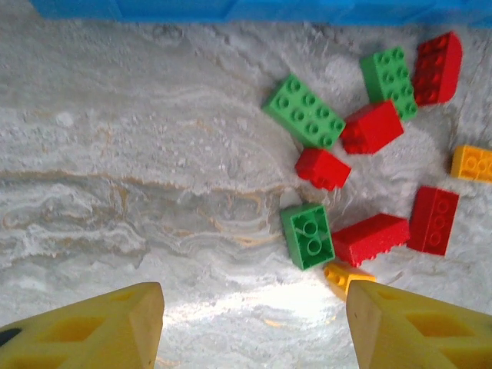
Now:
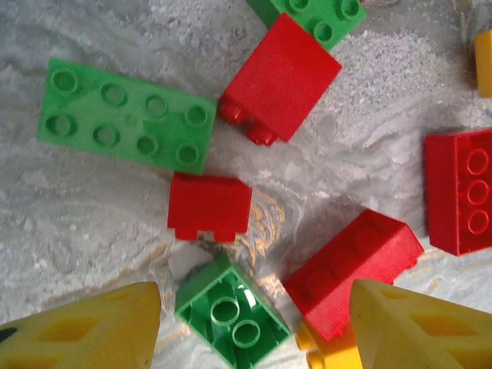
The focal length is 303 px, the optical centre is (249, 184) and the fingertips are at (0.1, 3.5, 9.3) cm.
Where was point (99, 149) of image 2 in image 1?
[291, 120]
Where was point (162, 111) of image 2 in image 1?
[324, 116]
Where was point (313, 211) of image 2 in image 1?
[356, 201]
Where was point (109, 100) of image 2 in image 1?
[305, 101]
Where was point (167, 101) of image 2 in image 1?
[328, 113]
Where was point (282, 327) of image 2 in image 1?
[332, 251]
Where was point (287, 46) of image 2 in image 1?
[388, 113]
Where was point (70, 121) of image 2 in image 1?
[287, 102]
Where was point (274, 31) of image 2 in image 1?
[385, 104]
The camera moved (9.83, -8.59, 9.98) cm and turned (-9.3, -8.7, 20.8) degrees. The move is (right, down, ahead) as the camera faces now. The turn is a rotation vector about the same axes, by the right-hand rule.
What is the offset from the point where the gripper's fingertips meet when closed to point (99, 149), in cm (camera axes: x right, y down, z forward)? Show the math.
In image 1: (291, 120)
Lens distortion: small
Corrected for the turn = (291, 120) rotated by (9.3, 8.7, -20.8) degrees = (305, 44)
Disparity in x = 305 − 99 = 206 px
Pixels from centre = 305 − 249 = 56 px
Depth = (focal length × move right − pixels from centre × move ahead) ÷ disparity = (303 × 9.83 − 56 × 9.98) ÷ 206 = (2978.49 − 558.88) ÷ 206 = 2419.61 ÷ 206 = 11.7 cm
Right of the camera = (x − centre x) × depth ÷ focal length = (99 − 249) × 11.7 ÷ 303 = -5.8 cm
Down from the camera = (y − centre y) × depth ÷ focal length = (149 − 184) × 11.7 ÷ 303 = -1.4 cm
Offset = (right, down, depth) − fingertips = (-5.8, -1.4, 11.7) − (0.1, 3.5, 9.3) = (-5.9, -4.9, 2.4) cm
Would the fingertips close on that exact spot? no
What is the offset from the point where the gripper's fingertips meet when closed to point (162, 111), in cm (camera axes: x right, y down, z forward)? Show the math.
In image 1: (324, 116)
Lens distortion: small
Corrected for the turn = (324, 116) rotated by (9.3, 8.7, -20.8) degrees = (338, 24)
Disparity in x = 338 − 162 = 176 px
Pixels from centre = 338 − 249 = 89 px
Depth = (focal length × move right − pixels from centre × move ahead) ÷ disparity = (303 × 9.83 − 89 × 9.98) ÷ 176 = (2978.49 − 888.22) ÷ 176 = 2090.27 ÷ 176 = 11.9 cm
Right of the camera = (x − centre x) × depth ÷ focal length = (162 − 249) × 11.9 ÷ 303 = -3.4 cm
Down from the camera = (y − centre y) × depth ÷ focal length = (111 − 184) × 11.9 ÷ 303 = -2.9 cm
Offset = (right, down, depth) − fingertips = (-3.4, -2.9, 11.9) − (0.1, 3.5, 9.3) = (-3.5, -6.4, 2.6) cm
Would the fingertips close on that exact spot? no
